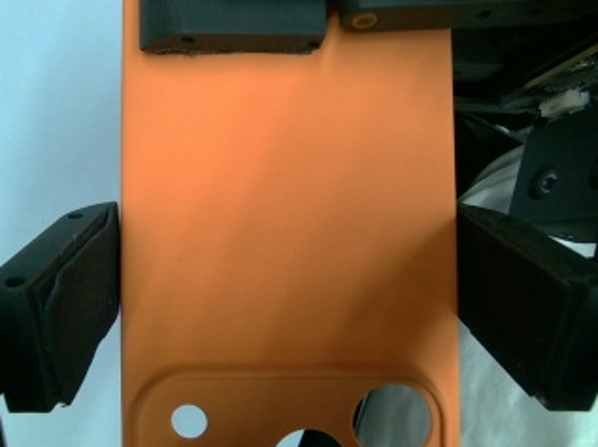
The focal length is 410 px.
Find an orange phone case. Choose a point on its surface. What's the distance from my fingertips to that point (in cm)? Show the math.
Where the fingertips would meet: pixel (295, 233), depth ~ 11.2 cm
Orange phone case: pixel (289, 193), depth ~ 9.0 cm
Ahead = object depth - fingertip depth = 9.0 - 11.2 = -2.2 cm
Right of the fingertips ~ -0.3 cm
Down from the fingertips ~ -0.9 cm
Distance = sqrt(ahead**2 + right**2 + down**2) = sqrt((-2.2)**2 + (-0.3)**2 + (-0.9)**2) = 2.4 cm
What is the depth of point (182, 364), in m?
0.088
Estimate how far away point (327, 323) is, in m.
0.089
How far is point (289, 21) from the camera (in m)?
0.082
